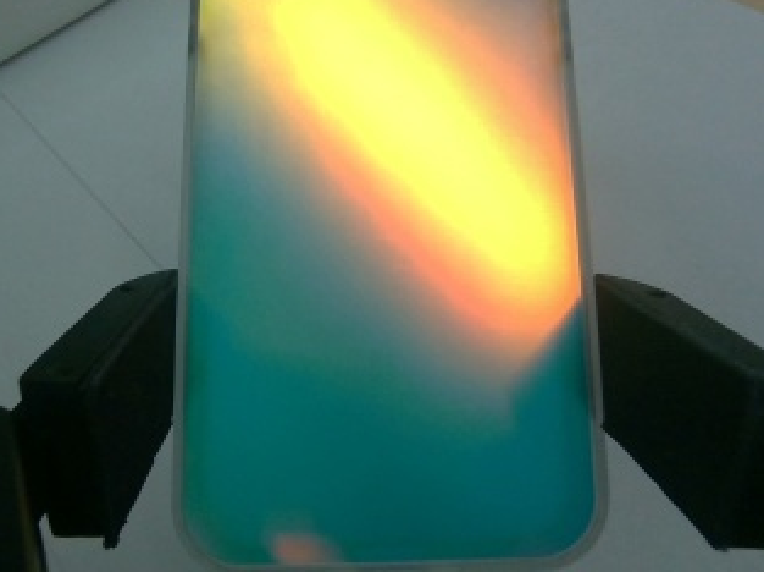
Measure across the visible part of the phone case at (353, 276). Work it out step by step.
True span ≈ 6.5 cm
Endpoints: (181, 276), (587, 276)
Span in pixels = 587 - 181 = 406 px
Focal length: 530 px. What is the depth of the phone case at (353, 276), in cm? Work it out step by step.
Depth = focal length · true span / span in pixels = 530 · 6.5 / 406 = 8.5 cm
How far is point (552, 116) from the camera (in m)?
0.089
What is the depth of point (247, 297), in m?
0.084
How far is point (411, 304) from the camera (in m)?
0.084
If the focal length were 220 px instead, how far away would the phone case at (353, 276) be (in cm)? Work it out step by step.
Depth = focal length · true span / span in pixels = 220 · 6.5 / 406 = 3.5 cm
